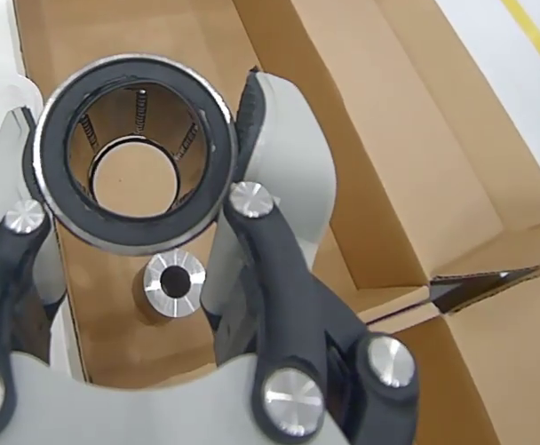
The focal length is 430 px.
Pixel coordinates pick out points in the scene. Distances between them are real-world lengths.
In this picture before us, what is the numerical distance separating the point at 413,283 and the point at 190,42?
0.806 feet

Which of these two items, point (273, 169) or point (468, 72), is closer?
point (273, 169)

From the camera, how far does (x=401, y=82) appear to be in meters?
0.426

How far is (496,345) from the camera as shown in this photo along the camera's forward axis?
1.070ft

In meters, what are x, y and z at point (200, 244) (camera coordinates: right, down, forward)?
(-0.050, 0.017, 0.313)

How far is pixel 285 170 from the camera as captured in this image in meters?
0.103

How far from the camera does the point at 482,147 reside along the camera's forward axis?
0.463 m

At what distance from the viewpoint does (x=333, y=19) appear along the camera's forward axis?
361mm

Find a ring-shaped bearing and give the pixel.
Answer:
[133, 154]

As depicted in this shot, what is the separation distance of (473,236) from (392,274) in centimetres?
11.9

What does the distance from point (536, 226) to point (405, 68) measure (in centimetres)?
18.2

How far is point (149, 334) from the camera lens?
11.32 inches

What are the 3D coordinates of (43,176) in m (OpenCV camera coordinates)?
(-0.052, -0.009, 0.092)

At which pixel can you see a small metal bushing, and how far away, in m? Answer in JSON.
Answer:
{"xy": [171, 285], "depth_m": 0.255}

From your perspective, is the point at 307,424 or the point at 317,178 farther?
the point at 317,178

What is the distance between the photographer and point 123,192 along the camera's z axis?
298 mm

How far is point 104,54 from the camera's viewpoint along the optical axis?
0.312 m

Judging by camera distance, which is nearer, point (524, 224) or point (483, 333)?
point (483, 333)

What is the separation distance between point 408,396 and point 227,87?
30.8 centimetres
